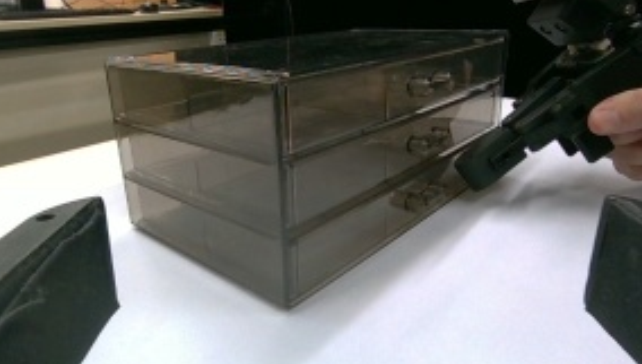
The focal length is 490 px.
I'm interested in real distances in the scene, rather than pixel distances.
Query: distance the spot at column 491, row 222 and the spot at column 258, row 358
Result: The real-world distance between the spot at column 491, row 222 and the spot at column 258, row 358 is approximately 175 mm.
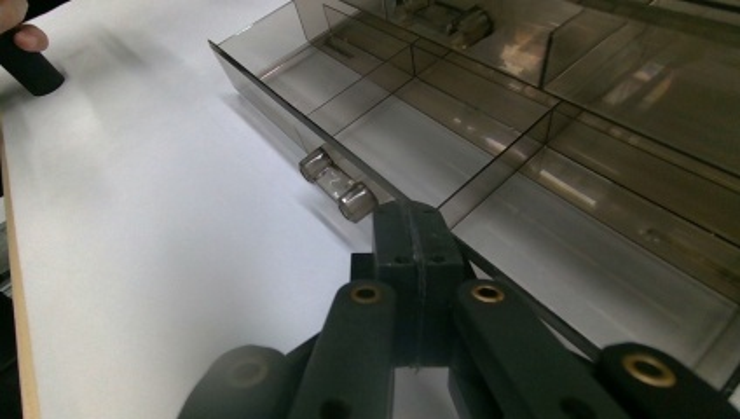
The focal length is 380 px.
Query: distance the spot at column 554, row 280 and the spot at column 119, row 238
Result: The real-world distance between the spot at column 554, row 280 and the spot at column 119, row 238 is approximately 176 mm.
